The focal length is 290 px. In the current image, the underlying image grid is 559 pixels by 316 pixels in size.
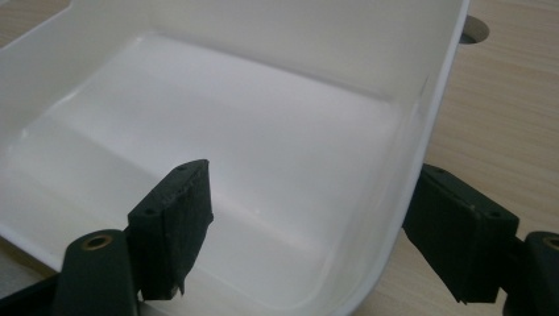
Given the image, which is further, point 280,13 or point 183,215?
point 280,13

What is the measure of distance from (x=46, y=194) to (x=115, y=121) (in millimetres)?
69

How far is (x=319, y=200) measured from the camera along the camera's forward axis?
17.5cm

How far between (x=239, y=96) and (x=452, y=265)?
0.620ft

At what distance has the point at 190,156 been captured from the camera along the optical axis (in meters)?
0.203

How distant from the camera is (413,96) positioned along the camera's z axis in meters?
0.197

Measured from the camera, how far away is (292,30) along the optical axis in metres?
0.217

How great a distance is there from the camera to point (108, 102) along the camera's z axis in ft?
0.775

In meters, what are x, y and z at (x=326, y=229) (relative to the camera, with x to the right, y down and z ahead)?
(0.027, 0.042, 0.166)

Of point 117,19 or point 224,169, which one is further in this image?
point 117,19

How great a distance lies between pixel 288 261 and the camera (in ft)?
0.519

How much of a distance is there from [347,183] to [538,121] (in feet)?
0.457

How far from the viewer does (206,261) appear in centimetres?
16.4

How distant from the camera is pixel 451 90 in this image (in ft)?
0.704

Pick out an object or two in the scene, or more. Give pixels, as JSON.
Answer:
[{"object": "wall", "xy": [402, 171]}]

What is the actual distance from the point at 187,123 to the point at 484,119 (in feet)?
0.703

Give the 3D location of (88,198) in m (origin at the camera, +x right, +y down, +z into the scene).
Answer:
(-0.129, 0.027, 0.194)
